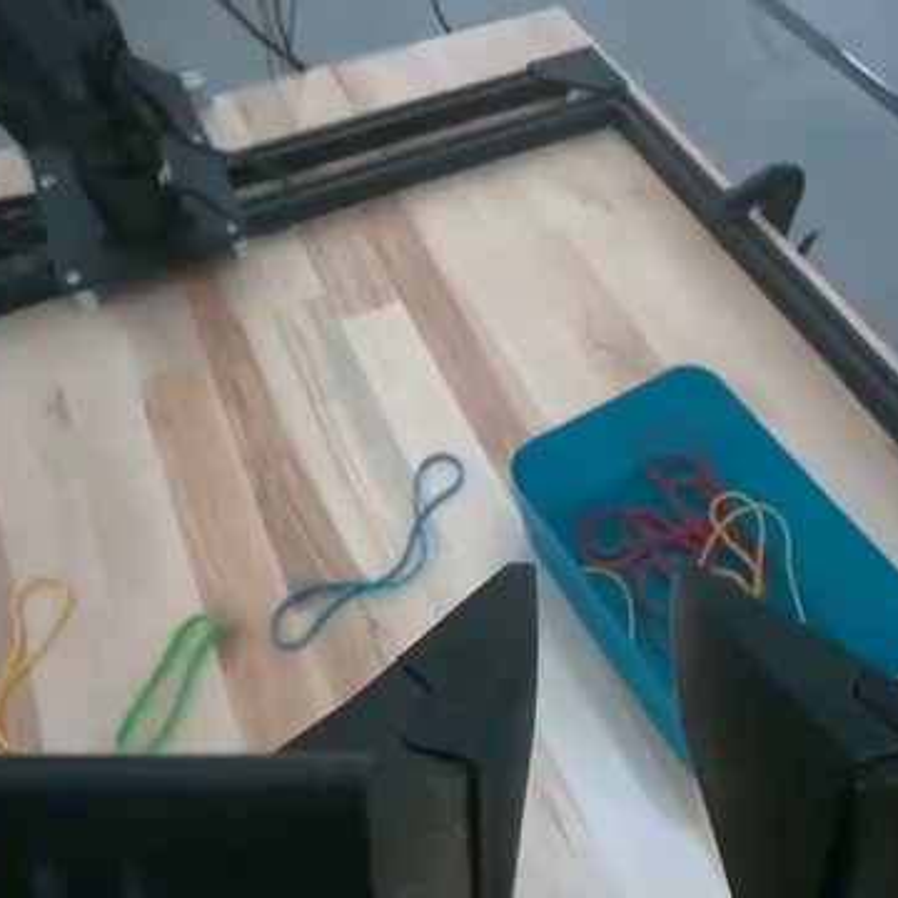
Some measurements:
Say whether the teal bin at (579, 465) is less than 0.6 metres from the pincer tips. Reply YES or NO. YES
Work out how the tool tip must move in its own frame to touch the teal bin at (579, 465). right by 0.017 metres, down by 0.104 metres, forward by 0.315 metres
